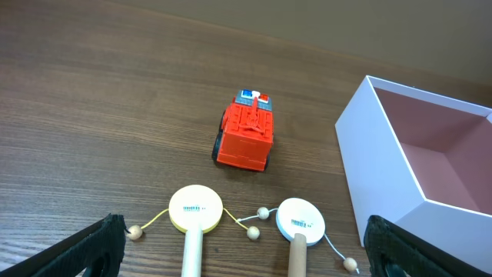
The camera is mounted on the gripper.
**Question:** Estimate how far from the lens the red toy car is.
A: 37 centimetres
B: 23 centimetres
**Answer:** B

